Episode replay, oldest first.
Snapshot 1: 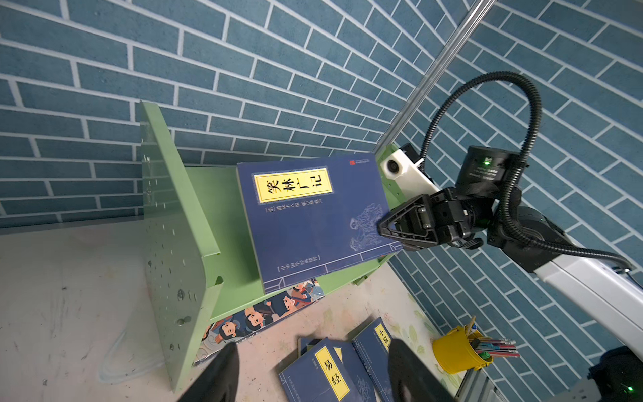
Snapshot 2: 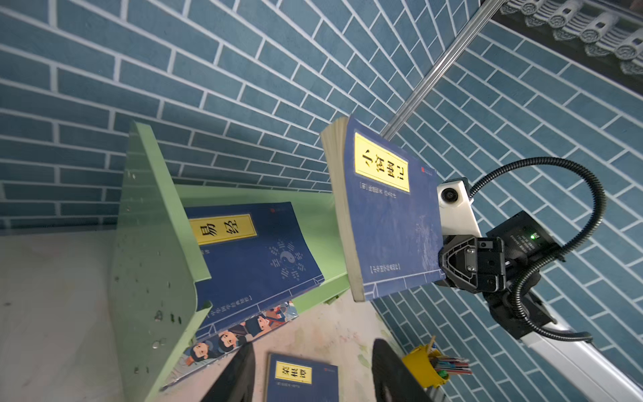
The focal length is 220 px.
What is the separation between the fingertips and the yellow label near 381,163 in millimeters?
153 mm
